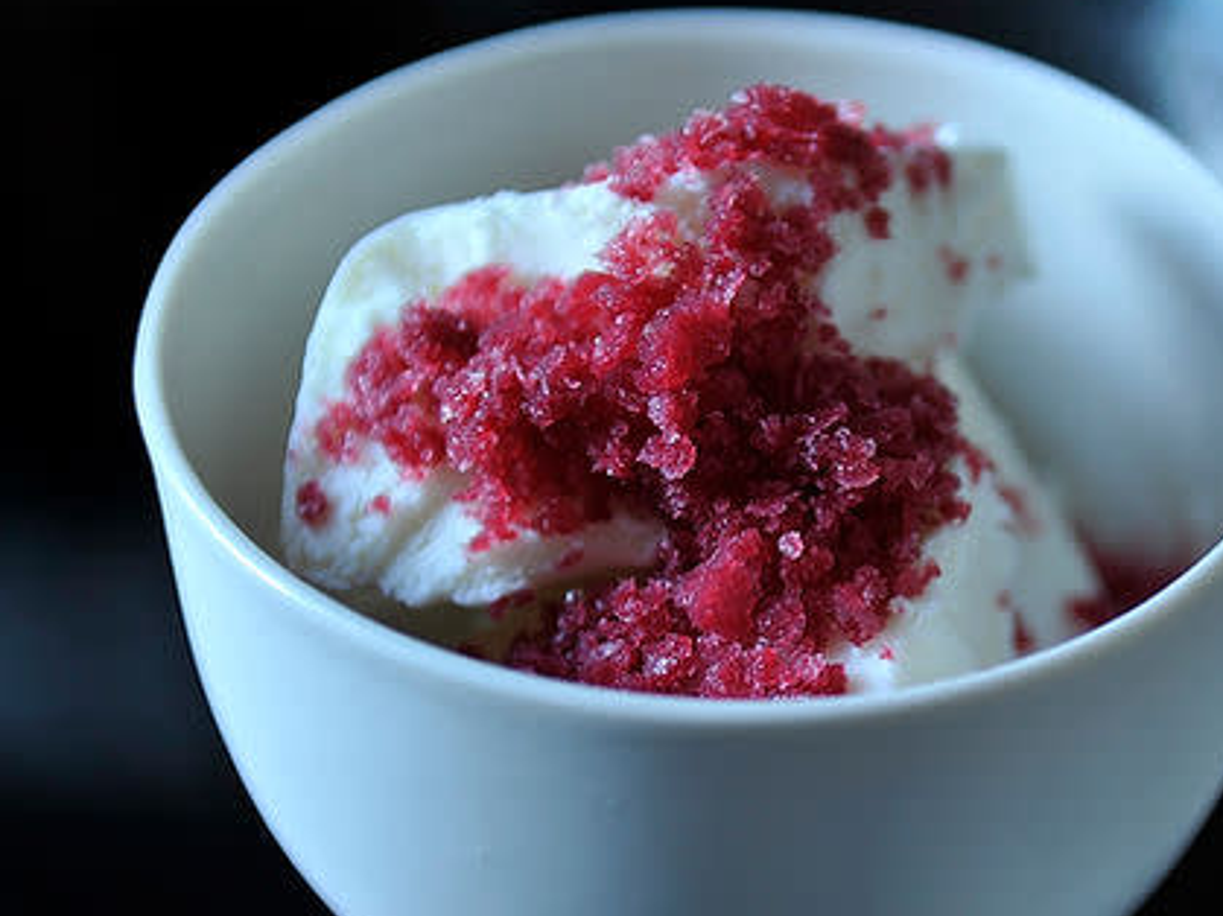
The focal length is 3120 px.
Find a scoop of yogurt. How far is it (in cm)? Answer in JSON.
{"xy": [634, 450], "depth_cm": 25.6}
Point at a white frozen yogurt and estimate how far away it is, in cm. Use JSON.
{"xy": [865, 304], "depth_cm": 27.2}
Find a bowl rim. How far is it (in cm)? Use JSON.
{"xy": [710, 707], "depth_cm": 22.4}
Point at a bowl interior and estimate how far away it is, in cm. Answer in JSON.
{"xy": [556, 100], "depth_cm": 29.9}
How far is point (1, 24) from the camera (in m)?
0.36
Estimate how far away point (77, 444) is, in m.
0.33
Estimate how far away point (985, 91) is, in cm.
30.0
